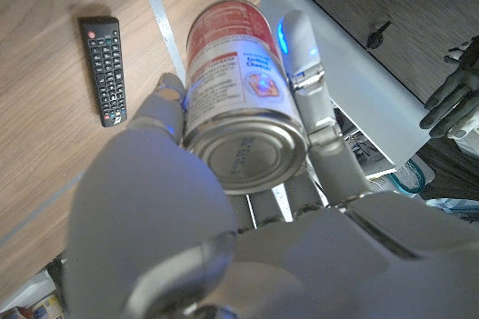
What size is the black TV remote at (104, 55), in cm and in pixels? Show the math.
True size ≈ 16.0 cm
Edges: (97, 17), (119, 123)
Apparent size = √((119 − 97)² + (123 − 17)²) = 108 px
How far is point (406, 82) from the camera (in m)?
1.33
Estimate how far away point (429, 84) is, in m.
1.21
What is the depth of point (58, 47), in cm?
24.8
